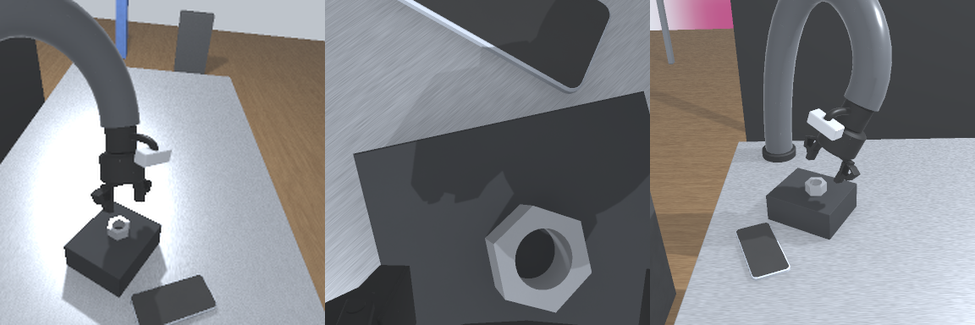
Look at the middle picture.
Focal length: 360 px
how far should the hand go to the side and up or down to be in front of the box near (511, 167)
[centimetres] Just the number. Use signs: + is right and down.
(-0.8, -1.7)
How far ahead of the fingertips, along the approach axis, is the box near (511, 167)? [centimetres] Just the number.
6.8
